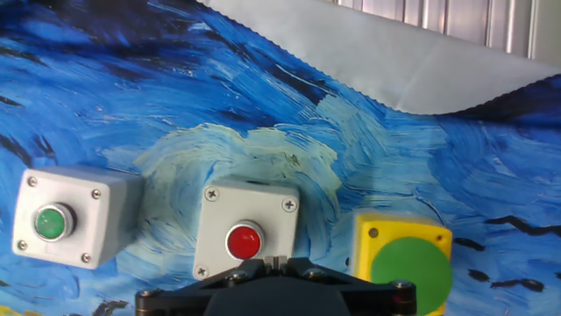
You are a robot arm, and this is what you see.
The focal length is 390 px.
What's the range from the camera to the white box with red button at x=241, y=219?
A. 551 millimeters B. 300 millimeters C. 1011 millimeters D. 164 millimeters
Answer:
B
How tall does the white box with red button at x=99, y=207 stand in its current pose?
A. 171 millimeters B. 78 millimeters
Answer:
B
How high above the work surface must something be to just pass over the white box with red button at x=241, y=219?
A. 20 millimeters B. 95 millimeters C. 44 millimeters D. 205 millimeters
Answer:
B
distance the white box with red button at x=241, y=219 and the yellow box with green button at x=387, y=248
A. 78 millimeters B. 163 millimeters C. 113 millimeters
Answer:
C
